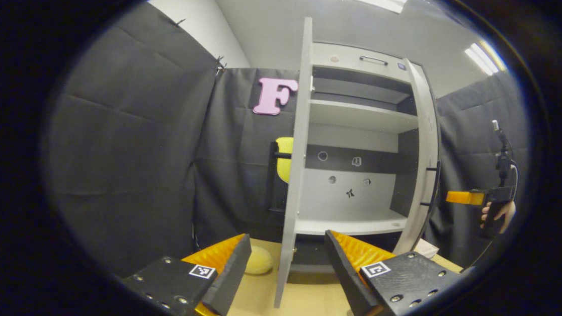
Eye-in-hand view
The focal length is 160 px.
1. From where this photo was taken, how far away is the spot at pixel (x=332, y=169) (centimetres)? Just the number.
73.6
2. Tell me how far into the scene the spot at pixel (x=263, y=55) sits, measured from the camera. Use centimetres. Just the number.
232.8
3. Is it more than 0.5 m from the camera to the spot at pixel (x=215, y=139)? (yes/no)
yes
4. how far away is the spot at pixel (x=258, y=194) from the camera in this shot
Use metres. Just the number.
0.991
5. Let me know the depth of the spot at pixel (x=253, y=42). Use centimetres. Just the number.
196.9
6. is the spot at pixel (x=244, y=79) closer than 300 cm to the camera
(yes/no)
yes
